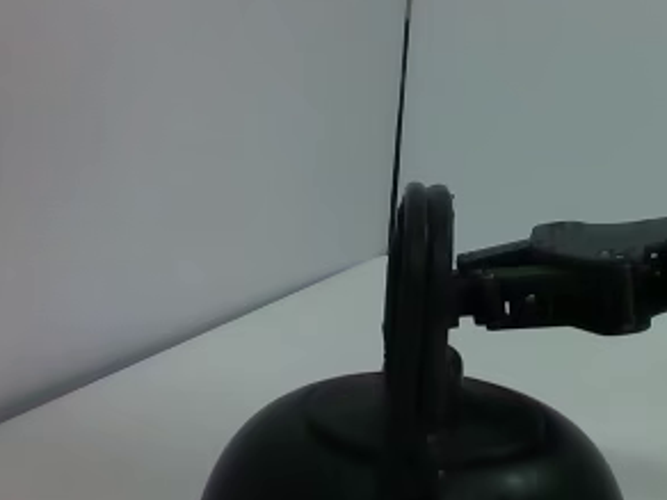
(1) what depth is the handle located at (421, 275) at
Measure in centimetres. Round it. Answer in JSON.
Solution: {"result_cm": 38}
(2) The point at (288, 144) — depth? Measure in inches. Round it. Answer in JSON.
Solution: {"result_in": 32}
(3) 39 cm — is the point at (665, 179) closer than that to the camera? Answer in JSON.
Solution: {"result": false}
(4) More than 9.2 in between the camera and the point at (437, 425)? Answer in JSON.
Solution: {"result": true}
